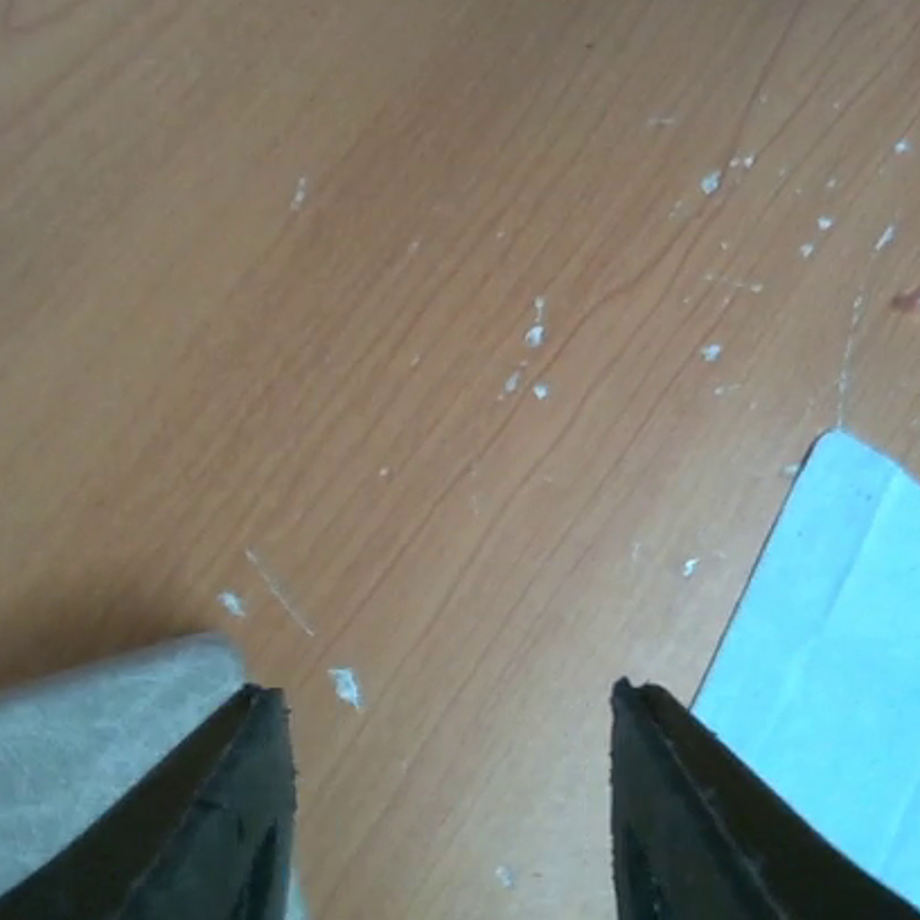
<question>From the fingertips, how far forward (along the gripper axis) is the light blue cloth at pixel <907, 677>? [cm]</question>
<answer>Roughly 15.2 cm.</answer>
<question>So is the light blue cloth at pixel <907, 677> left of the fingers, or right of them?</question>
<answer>Right.</answer>
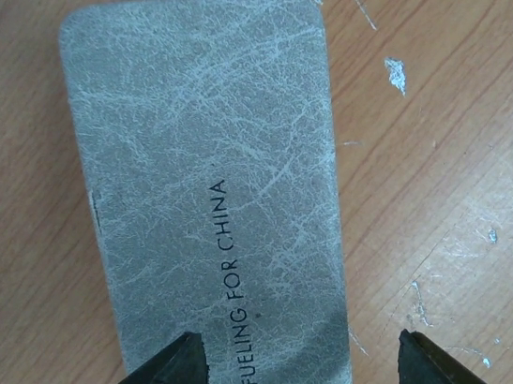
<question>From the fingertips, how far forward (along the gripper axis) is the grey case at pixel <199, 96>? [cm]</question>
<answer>Roughly 2.2 cm.</answer>
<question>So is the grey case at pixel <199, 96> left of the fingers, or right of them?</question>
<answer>Left.</answer>
